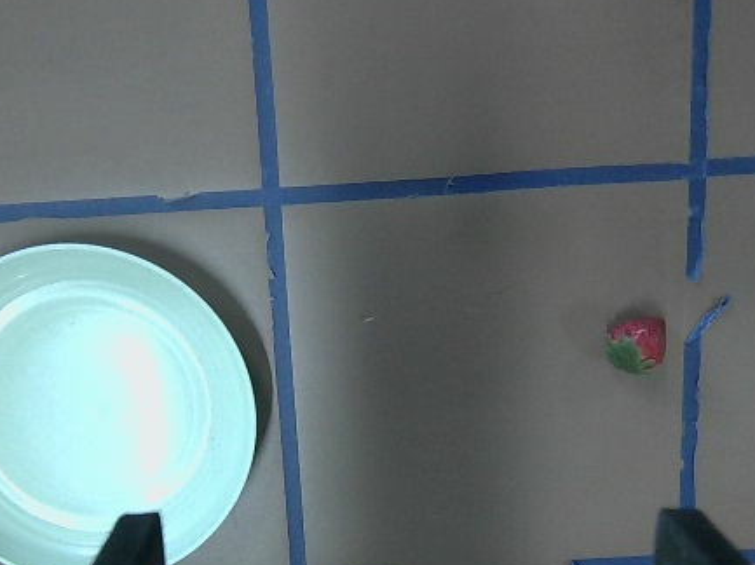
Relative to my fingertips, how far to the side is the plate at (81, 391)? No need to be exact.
For the plate at (81, 391): 0.17 meters left.
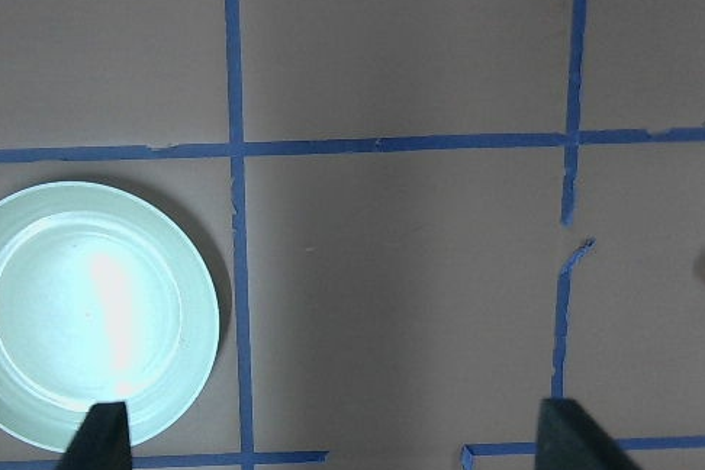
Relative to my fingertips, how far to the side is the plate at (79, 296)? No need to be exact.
For the plate at (79, 296): 0.17 meters left.
